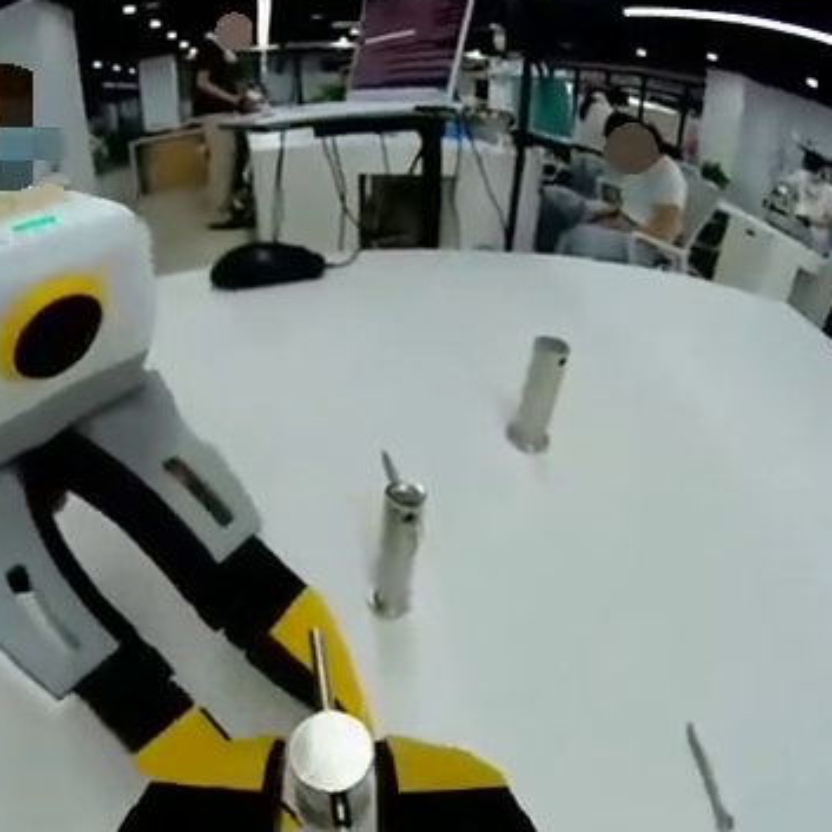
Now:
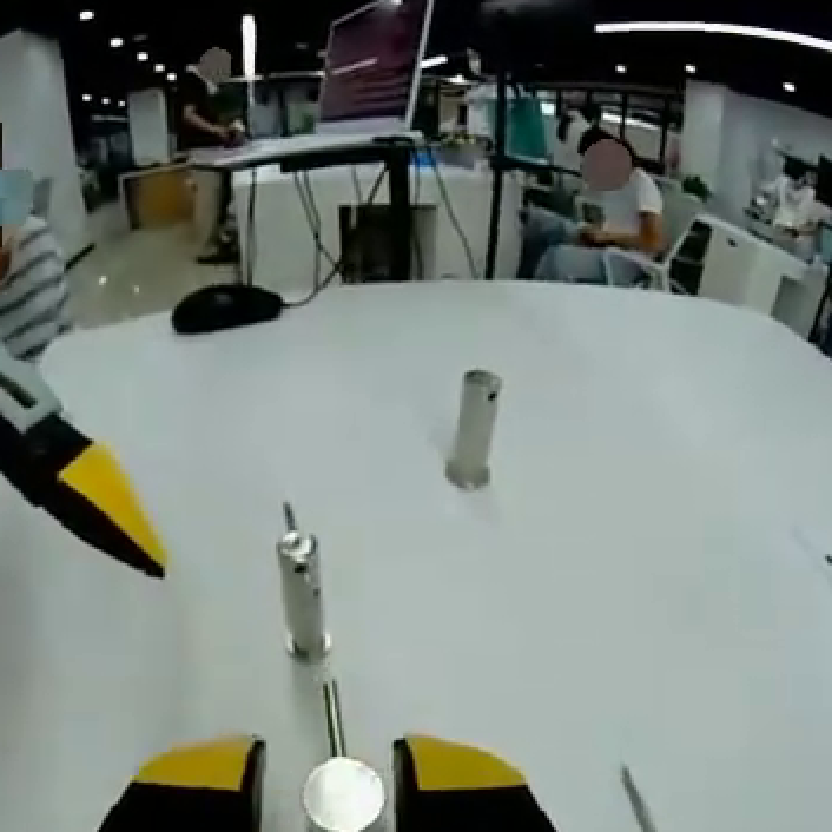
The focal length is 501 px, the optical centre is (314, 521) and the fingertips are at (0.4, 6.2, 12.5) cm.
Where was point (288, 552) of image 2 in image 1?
[397, 502]
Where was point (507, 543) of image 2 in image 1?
[564, 506]
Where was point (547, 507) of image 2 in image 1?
[603, 474]
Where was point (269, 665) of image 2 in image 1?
[352, 619]
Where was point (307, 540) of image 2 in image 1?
[414, 491]
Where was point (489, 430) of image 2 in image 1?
[553, 395]
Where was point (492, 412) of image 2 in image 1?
[559, 378]
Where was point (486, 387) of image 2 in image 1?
[557, 353]
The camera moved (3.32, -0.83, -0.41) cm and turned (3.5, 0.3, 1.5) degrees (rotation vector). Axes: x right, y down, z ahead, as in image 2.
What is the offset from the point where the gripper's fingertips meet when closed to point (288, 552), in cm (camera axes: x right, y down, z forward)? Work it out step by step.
Same point in image 1: (397, 502)
Lens distortion: small
With the camera's turn undone = (397, 502) rotated by (-3.5, -0.3, -1.5) degrees = (394, 530)
Disparity in x = 394 - 288 = 106 px
Pixels from centre = 394 - 314 = 80 px
Depth = (focal length * move right - pixels from centre * move ahead) / disparity = (501 * 3.32 - 80 * (-0.41)) / 106 = (1663.32 - (-32.8)) / 106 = 1696.12 / 106 = 16.0 cm
Right of the camera = (x - centre x) * depth / focal length = (288 - 314) * 16.0 / 501 = -0.8 cm
Down from the camera = (y - centre y) * depth / focal length = (552 - 521) * 16.0 / 501 = 1.0 cm
Offset = (right, down, depth) - fingertips = (-0.8, 1.0, 16.0) - (0.4, 6.2, 12.5) = (-1.2, -5.2, 3.5) cm
Would the fingertips close on that exact spot? no
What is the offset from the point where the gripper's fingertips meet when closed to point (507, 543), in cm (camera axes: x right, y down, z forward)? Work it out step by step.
Same point in image 1: (564, 506)
Lens distortion: too large to triangulate
Depth by eye ≈ 24.1 cm
Right of the camera ≈ 9.8 cm
Down from the camera ≈ 1.1 cm
Offset = (right, down, depth) - fingertips = (9.8, 1.1, 24.1) - (0.4, 6.2, 12.5) = (9.4, -5.1, 11.6) cm
Would the fingertips close on that exact spot? no
